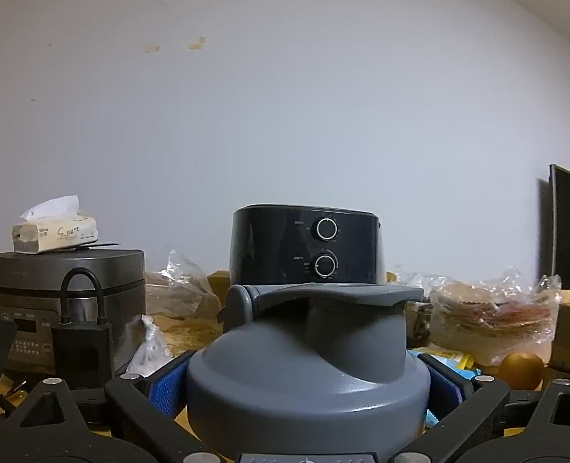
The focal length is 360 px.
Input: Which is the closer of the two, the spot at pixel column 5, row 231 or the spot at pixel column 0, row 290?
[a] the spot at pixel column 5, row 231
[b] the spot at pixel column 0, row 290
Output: b
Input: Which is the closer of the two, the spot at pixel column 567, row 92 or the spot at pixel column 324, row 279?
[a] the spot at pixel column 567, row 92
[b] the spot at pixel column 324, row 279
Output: b
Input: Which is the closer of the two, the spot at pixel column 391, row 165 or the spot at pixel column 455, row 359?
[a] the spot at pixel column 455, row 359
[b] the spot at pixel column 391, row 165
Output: a
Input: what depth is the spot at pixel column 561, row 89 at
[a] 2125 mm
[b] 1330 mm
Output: b
